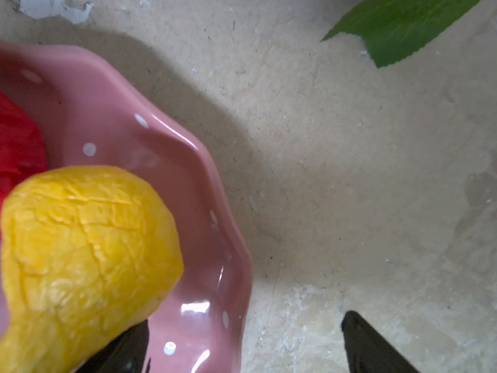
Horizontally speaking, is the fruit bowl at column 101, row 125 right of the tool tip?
No
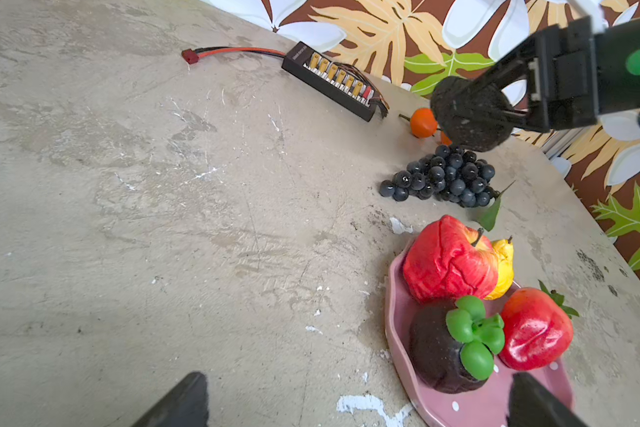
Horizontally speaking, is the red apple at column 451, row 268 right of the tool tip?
Yes
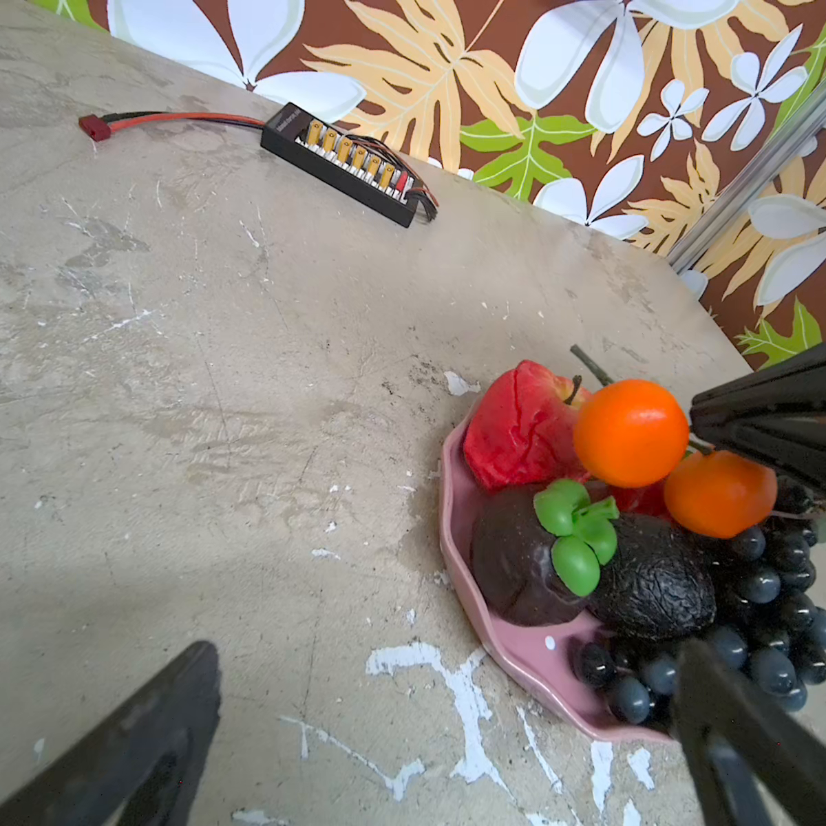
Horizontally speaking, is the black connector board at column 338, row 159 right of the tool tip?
No
